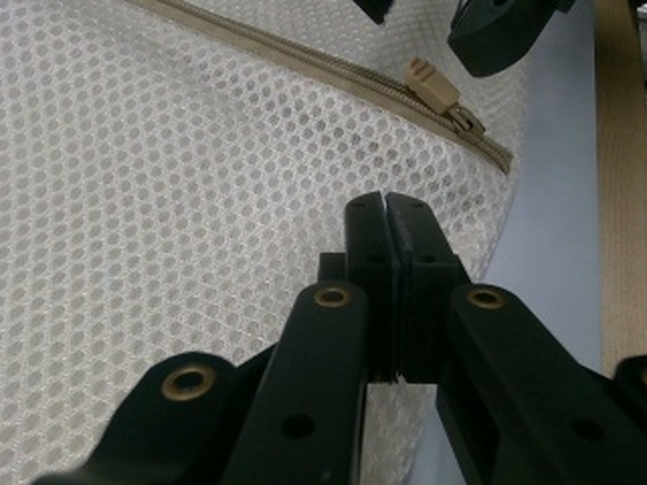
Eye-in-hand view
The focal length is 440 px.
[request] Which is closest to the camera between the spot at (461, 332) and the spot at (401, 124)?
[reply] The spot at (461, 332)
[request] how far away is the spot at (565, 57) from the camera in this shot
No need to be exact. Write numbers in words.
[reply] Sixteen centimetres
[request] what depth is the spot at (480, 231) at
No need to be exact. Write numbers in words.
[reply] Eleven centimetres
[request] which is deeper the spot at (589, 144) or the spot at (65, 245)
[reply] The spot at (589, 144)
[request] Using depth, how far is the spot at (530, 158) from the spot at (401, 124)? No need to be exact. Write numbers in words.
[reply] Five centimetres
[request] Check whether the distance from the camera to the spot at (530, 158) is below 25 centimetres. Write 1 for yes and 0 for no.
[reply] 1
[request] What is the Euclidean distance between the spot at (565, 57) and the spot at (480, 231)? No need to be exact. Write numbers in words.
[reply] Nine centimetres
